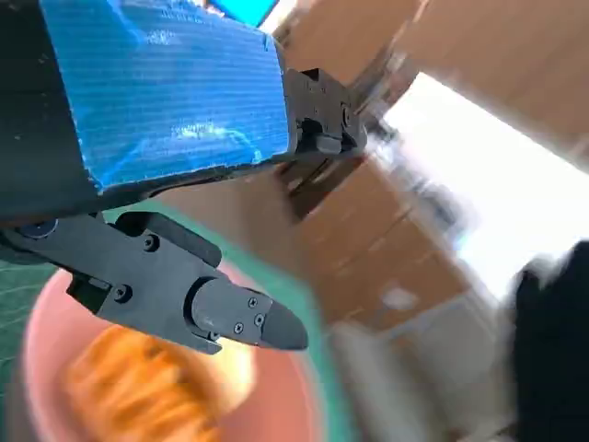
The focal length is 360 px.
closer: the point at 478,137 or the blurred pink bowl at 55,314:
The blurred pink bowl at 55,314
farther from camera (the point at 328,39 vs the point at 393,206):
The point at 328,39
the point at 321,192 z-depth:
2.52 m
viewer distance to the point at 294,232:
2.47 m
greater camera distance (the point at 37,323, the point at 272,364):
The point at 272,364
